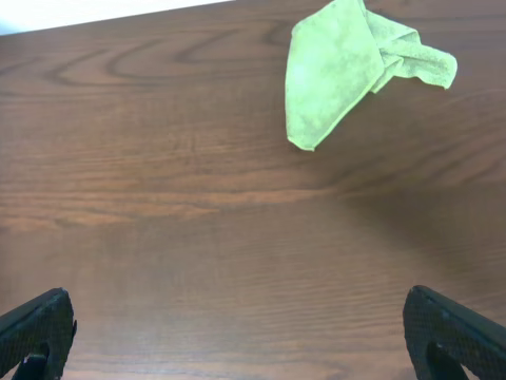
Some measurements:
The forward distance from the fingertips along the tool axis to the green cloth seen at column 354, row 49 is 391 millimeters.
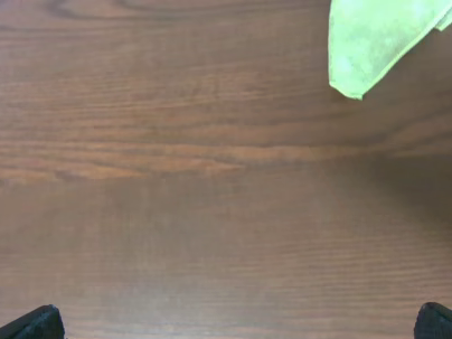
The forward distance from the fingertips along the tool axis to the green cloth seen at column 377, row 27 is 345 millimeters.
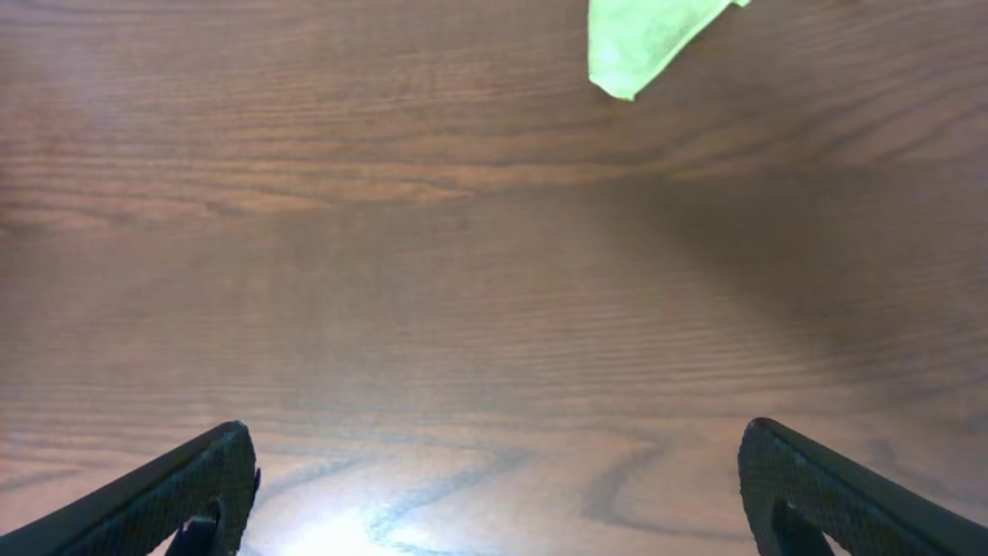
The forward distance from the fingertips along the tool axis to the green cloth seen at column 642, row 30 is 342 millimeters.
